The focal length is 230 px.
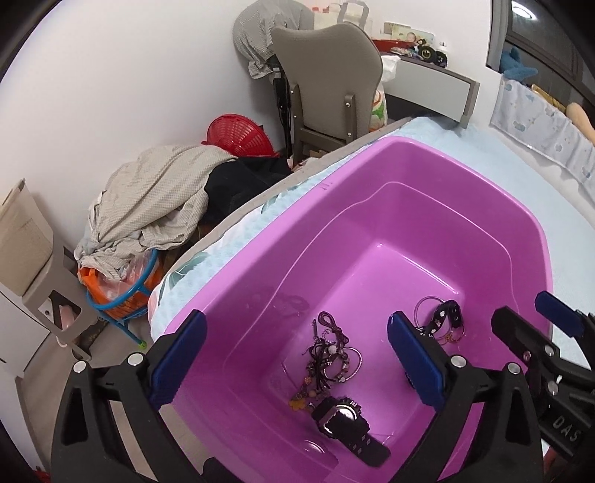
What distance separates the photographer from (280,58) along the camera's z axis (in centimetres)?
66.4

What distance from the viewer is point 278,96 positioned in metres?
0.926

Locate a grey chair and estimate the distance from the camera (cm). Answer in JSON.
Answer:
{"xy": [331, 82], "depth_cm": 62.8}

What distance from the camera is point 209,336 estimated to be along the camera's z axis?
13.0 centimetres

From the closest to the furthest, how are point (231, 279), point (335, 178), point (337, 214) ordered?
point (231, 279) → point (335, 178) → point (337, 214)

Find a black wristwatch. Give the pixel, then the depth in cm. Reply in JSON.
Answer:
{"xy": [346, 420], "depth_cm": 16.7}

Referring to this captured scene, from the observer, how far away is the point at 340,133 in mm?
794

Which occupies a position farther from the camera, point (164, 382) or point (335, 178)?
point (335, 178)

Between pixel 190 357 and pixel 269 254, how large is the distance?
0.278 ft

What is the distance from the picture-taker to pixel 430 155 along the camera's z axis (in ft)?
0.774

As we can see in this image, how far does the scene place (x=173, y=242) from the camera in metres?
0.674

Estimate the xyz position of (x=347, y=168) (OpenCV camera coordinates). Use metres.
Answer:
(0.045, -0.073, 0.198)

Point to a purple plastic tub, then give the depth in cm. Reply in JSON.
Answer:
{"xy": [439, 164], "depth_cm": 23.5}

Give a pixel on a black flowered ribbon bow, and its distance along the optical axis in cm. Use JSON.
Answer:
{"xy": [443, 320], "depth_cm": 27.4}

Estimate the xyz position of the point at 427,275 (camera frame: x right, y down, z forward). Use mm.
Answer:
(214, 46, 330)

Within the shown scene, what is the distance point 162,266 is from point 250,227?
0.496m

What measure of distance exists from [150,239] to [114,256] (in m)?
0.150

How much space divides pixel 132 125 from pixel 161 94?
0.610 ft

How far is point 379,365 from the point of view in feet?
0.839

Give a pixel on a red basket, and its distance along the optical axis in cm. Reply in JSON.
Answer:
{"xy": [238, 134], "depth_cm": 84.4}

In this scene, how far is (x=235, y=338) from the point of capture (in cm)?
16.0

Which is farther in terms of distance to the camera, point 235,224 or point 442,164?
point 235,224
